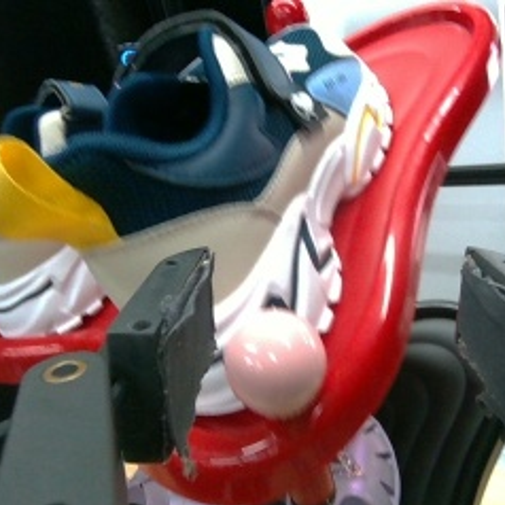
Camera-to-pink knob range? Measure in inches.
5.1 in
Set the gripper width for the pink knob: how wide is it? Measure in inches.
1.1 in
